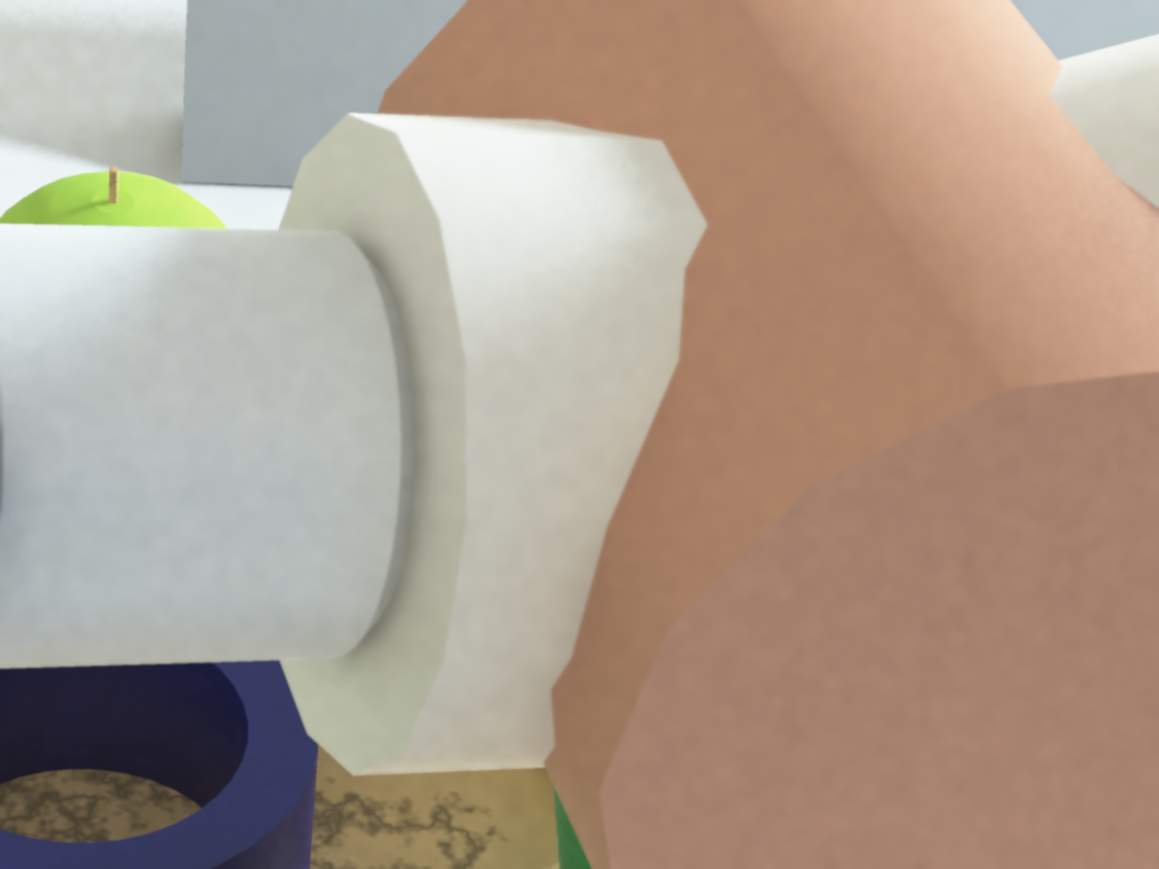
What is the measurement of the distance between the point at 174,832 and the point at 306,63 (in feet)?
5.007

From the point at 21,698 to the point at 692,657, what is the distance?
18.36 inches

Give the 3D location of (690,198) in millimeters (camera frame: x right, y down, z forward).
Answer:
(14, -29, 434)

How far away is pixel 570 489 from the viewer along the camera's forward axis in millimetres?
414

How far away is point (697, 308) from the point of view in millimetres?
421

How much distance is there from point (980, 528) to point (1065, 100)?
77 millimetres

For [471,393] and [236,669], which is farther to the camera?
[236,669]

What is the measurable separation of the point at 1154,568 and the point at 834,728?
4.3 cm

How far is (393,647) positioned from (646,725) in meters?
0.039

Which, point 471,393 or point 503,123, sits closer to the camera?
point 471,393

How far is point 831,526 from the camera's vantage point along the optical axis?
0.399 metres

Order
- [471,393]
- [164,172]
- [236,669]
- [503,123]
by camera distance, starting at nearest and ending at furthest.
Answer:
[471,393] → [503,123] → [236,669] → [164,172]

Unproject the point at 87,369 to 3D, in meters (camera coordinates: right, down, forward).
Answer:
(-0.057, -0.008, 0.407)

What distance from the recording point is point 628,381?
1.367 feet

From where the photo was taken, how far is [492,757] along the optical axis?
0.442 m

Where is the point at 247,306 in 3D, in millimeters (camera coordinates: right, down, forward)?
(-40, -15, 419)

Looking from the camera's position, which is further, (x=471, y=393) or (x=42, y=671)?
(x=42, y=671)

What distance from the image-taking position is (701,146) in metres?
0.441

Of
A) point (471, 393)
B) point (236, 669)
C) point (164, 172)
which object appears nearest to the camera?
point (471, 393)

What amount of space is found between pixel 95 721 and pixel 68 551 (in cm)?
45.6

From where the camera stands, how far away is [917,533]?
1.325ft

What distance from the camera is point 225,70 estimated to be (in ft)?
7.442

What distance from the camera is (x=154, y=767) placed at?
861 mm
